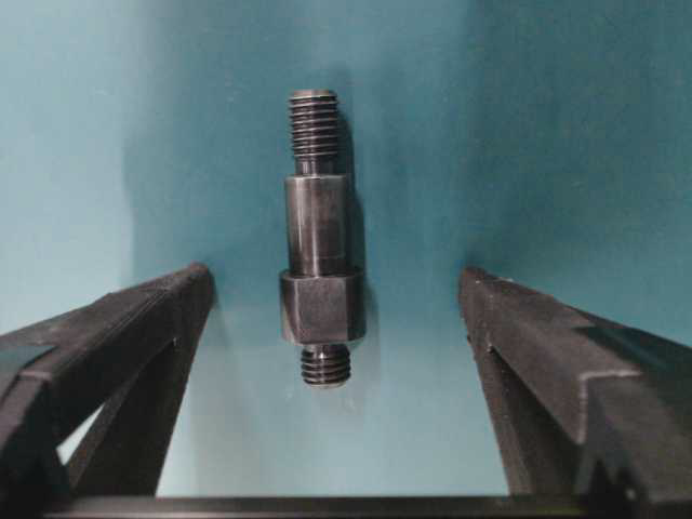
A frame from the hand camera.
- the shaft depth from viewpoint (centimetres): 14
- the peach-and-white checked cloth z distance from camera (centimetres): No peach-and-white checked cloth in view.
